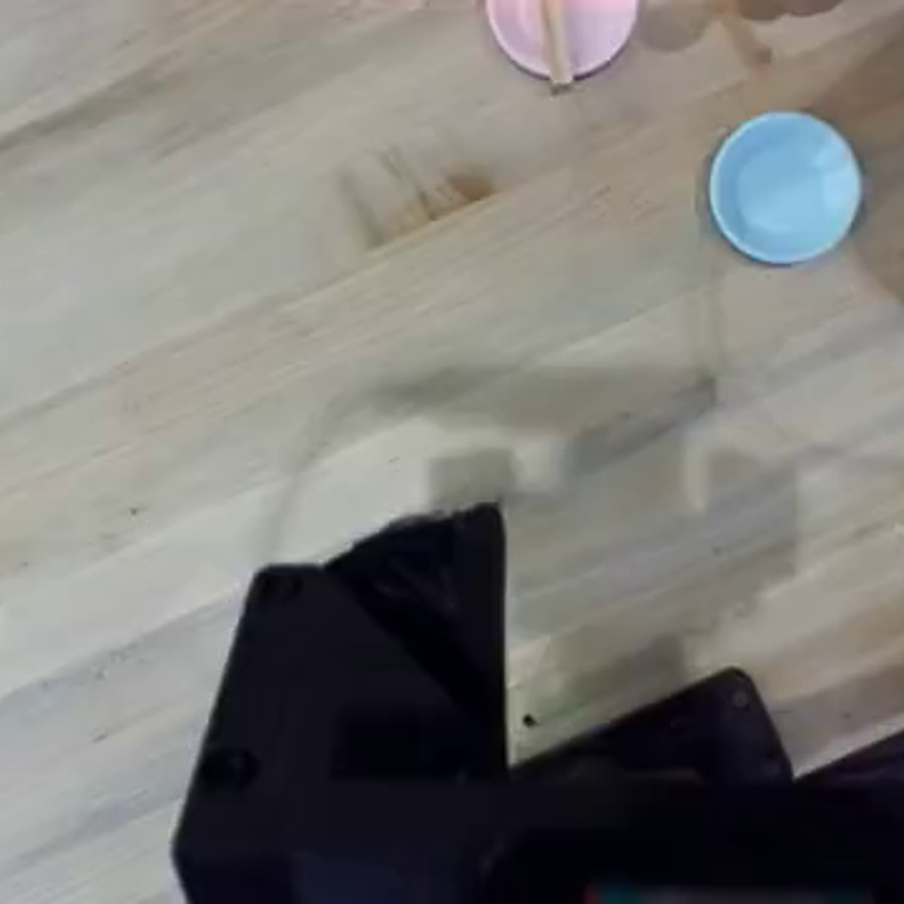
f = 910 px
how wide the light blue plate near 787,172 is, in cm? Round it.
about 8 centimetres

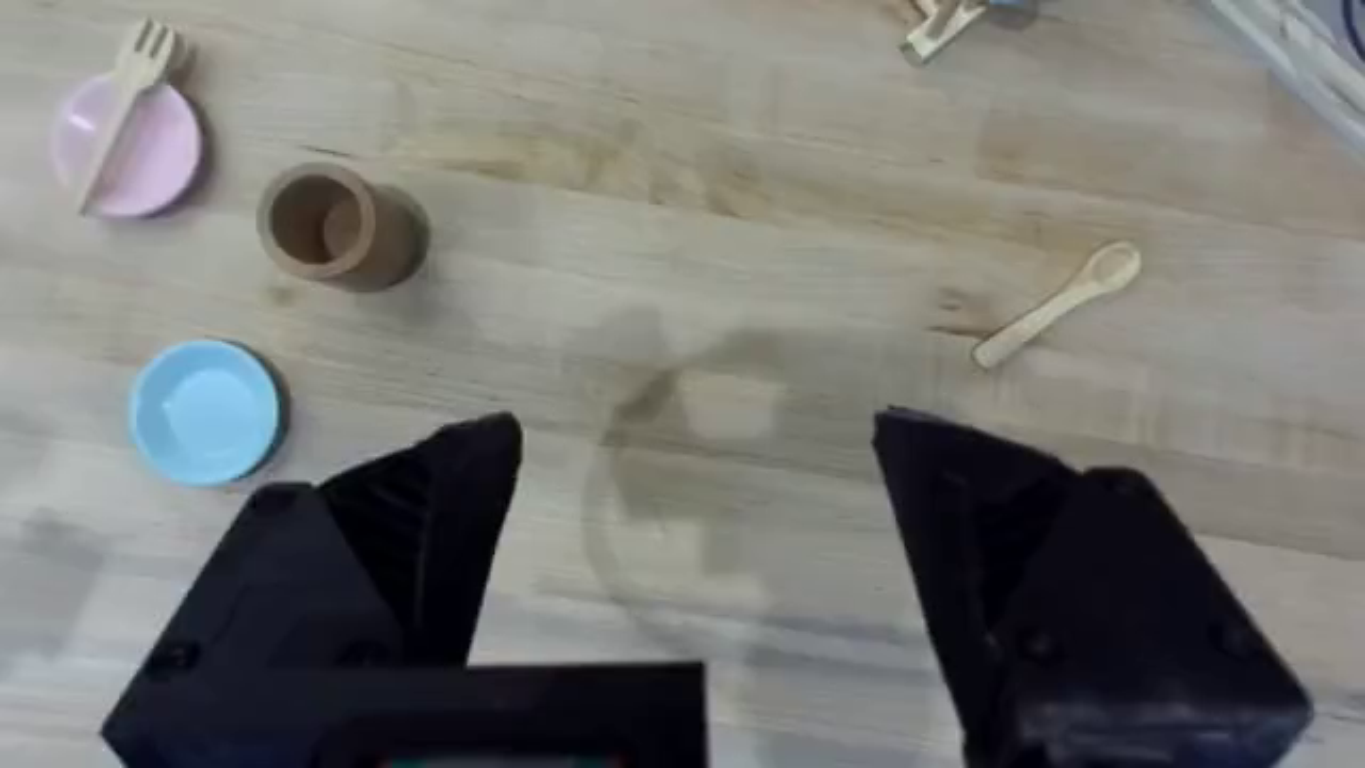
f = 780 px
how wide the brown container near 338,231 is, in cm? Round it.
about 5 centimetres

